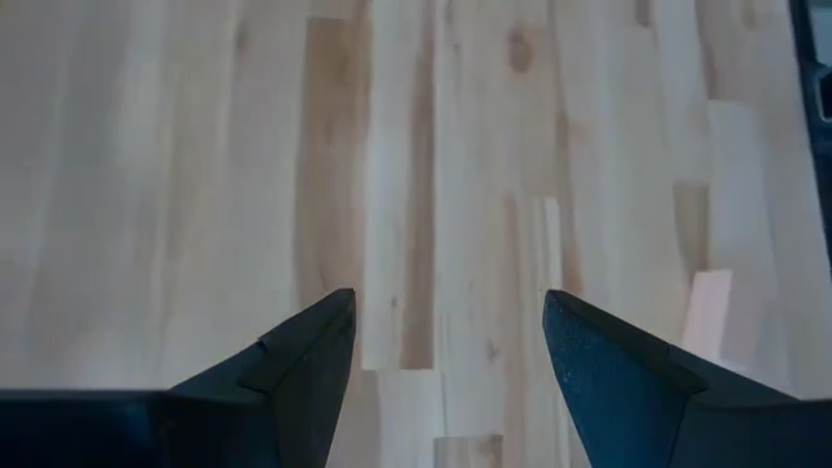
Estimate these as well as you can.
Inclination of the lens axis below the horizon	76°
